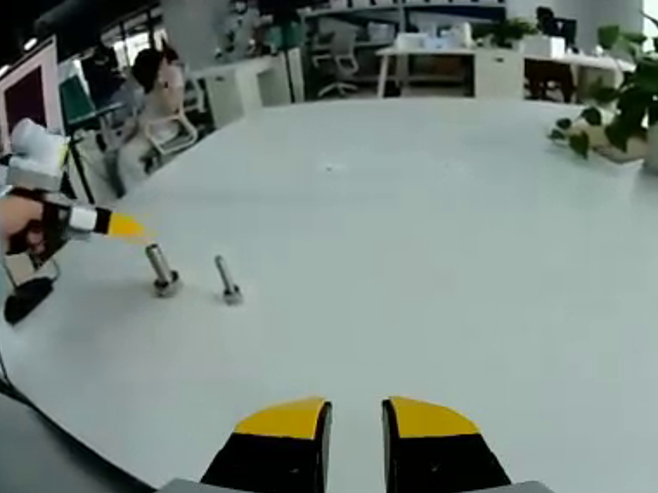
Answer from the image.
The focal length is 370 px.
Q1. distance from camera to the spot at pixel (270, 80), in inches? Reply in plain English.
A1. Looking through the camera, the spot at pixel (270, 80) is about 156.0 inches away.

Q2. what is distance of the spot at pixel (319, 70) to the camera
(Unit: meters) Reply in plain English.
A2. Measured from the camera, the spot at pixel (319, 70) is 4.932 meters away.

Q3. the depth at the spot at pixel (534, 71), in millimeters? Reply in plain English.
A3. In this image, the depth of the spot at pixel (534, 71) is roughly 2979 millimeters.

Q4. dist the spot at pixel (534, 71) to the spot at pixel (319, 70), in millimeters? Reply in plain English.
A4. The distance separating the spot at pixel (534, 71) and the spot at pixel (319, 70) is roughly 3082 millimeters.

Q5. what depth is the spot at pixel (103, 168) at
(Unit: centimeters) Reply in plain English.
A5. Measured from the camera, the spot at pixel (103, 168) is 206.1 centimeters away.

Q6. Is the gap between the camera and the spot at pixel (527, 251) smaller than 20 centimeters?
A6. No

